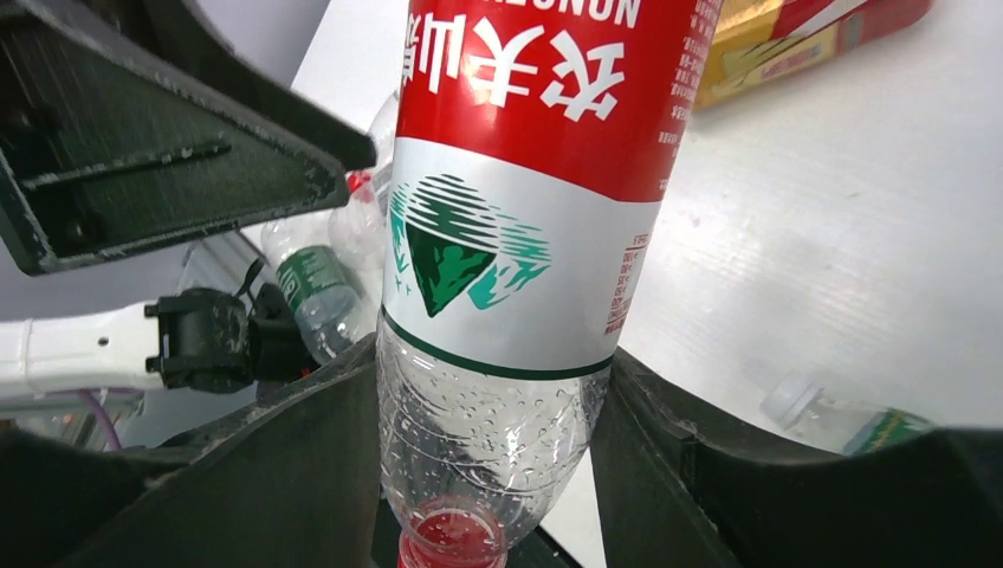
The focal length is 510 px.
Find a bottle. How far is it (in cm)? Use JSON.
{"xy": [548, 91], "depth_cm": 8.3}
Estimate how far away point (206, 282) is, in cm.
68.3
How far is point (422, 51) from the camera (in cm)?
9.0
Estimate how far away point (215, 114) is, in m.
0.14
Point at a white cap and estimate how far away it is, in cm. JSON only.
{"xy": [795, 391], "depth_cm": 26.9}
